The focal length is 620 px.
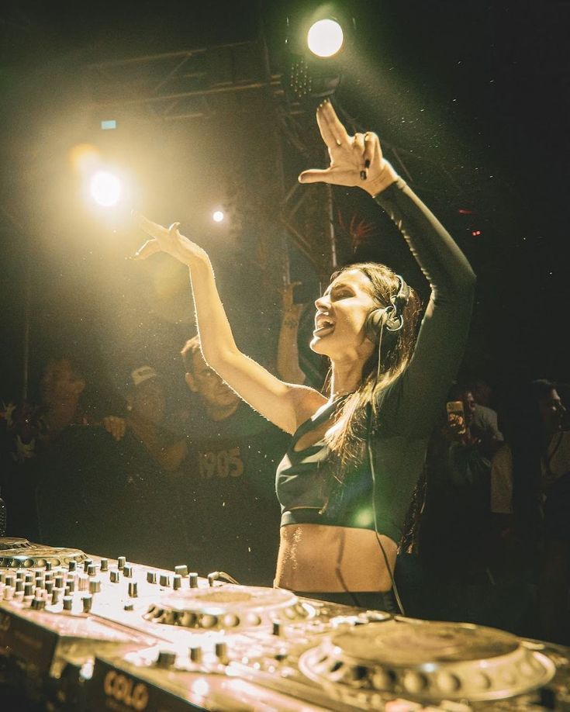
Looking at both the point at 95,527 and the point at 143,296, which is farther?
the point at 143,296

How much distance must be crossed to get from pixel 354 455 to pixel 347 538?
221mm

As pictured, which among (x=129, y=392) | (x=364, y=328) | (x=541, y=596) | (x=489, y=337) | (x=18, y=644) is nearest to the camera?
(x=18, y=644)

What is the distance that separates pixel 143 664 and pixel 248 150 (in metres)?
4.69

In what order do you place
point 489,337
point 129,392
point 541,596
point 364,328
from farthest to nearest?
point 129,392 > point 489,337 > point 541,596 > point 364,328

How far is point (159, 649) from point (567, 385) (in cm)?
356

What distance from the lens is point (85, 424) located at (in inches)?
187

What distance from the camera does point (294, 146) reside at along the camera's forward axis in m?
4.88

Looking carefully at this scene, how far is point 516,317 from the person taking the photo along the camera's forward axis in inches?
158

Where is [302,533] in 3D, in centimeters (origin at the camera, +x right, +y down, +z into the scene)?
(5, 48, 168)

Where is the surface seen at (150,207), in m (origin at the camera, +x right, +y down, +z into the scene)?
(-1.17, -1.29, 5.35)

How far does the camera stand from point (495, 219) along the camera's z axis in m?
3.71

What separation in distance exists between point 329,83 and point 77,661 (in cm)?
283

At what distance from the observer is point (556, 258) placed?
3635mm

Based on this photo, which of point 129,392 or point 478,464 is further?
point 129,392

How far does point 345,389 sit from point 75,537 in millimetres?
3125

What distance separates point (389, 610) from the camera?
1.63 meters

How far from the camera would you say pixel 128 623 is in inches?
43.7

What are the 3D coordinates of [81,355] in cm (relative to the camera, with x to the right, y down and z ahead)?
(-193, 0, 588)

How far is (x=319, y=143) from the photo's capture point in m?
4.58

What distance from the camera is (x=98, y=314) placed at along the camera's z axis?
5.93 m

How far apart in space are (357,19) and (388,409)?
7.30 feet
